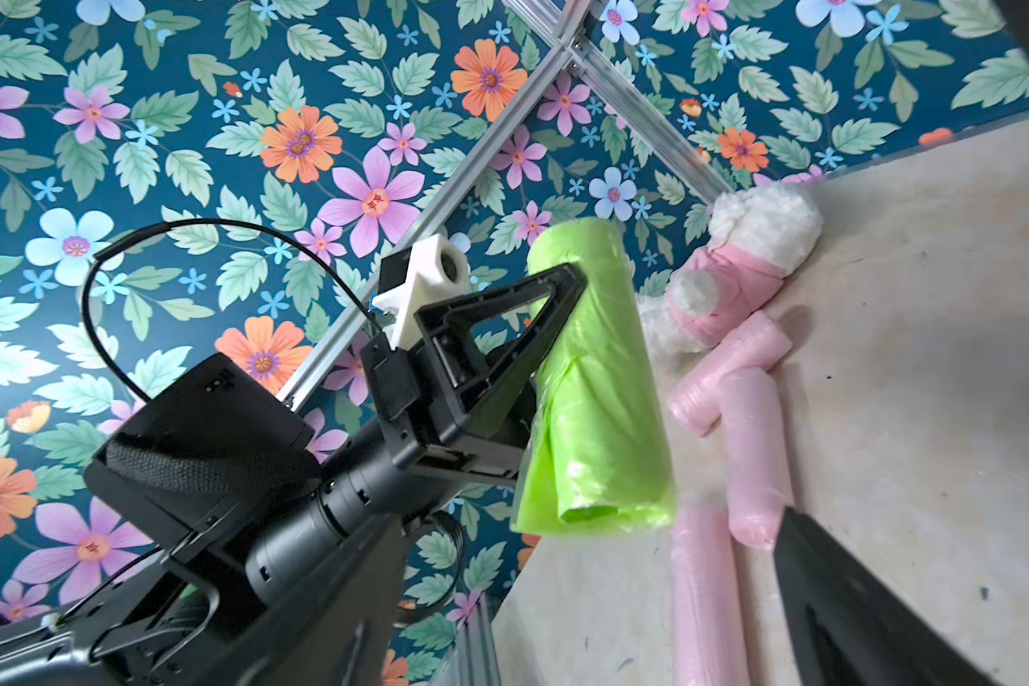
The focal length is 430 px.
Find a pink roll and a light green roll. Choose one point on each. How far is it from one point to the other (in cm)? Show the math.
Pink roll: at (710, 646), depth ≈ 28.4 cm
Light green roll: at (598, 485), depth ≈ 15.3 cm
Offset across the image ≈ 17.3 cm
Depth offset = 28.4 − 15.3 = 13.1 cm
Total distance = √(offset across the image² + depth offset²) = √(17.3² + 13.1²) = 21.7 cm
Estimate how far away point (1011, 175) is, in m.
0.364
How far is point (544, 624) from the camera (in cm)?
49.7
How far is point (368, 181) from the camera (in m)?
0.641
